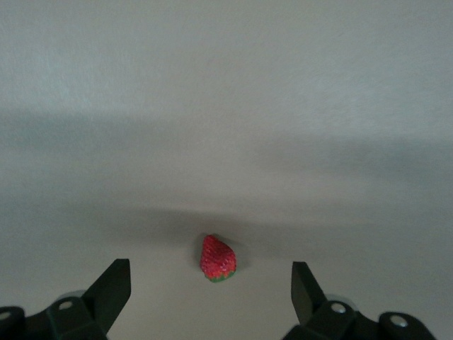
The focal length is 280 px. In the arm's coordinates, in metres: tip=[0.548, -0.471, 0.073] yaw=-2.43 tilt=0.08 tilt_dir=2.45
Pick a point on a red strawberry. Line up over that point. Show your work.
Red strawberry: at (217, 262)
Spot straight below the gripper: (215, 230)
Error right in the image ~ 0.001 m
Error up in the image ~ -0.020 m
Image right, in the arm's axes = (cos(yaw), sin(yaw)) = (cos(-2.43), sin(-2.43)) = (-0.757, -0.653)
Image up, in the arm's axes = (-sin(yaw), cos(yaw)) = (0.653, -0.757)
Move = error right * image right + error up * image up = 0.001 * (-0.757, -0.653) + (-0.020) * (0.653, -0.757) = (-0.014, 0.014) m
New position = tip + move = (0.548, -0.471) + (-0.014, 0.014) = (0.534, -0.457) m
Length of the move = sqrt((-0.014)**2 + 0.014**2) = 0.01980 m
Lined up before moving (within 0.02 m)? 0.01980 < 0.02, so yes
